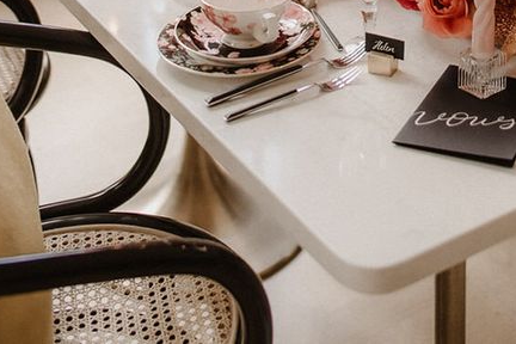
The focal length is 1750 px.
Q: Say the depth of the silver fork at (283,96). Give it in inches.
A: 73.2 inches from the camera.
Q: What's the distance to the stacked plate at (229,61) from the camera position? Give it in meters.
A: 1.906 meters, roughly.
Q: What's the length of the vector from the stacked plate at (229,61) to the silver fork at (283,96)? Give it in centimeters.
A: That's roughly 8.5 centimeters.
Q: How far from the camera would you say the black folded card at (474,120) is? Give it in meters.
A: Somewhere near 1.812 meters.
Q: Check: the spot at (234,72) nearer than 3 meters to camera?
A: yes
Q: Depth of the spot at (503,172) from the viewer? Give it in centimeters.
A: It's 173.4 centimeters away.
